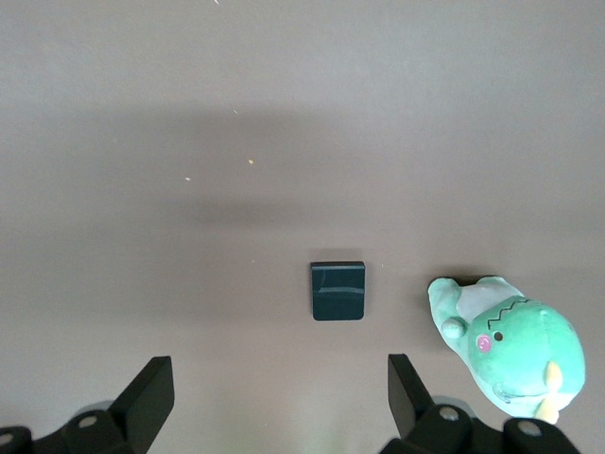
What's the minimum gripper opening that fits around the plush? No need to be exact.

The plush: about 10 cm.

